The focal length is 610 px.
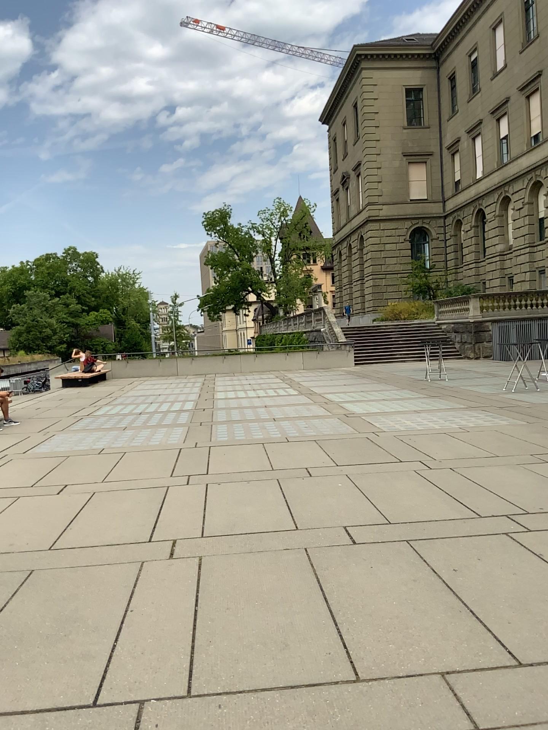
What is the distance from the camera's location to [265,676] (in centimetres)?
272

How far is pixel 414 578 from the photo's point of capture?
369 cm

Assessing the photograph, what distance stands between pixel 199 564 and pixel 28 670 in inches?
52.9

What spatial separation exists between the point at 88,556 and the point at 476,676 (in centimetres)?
272

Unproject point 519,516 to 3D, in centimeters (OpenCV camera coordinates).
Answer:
(192, 121, 478)

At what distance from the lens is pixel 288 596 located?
3.51m

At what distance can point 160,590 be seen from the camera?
366cm

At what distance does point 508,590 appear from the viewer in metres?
3.48

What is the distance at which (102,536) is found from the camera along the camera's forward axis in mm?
4656

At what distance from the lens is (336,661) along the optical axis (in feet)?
9.23

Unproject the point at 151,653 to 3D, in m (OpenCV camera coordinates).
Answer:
(-0.60, 1.41, 2.95)

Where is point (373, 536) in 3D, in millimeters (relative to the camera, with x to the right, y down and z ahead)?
(724, 1271, 4457)

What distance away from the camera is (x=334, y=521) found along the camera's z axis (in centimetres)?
478

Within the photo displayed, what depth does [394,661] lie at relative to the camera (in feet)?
9.16
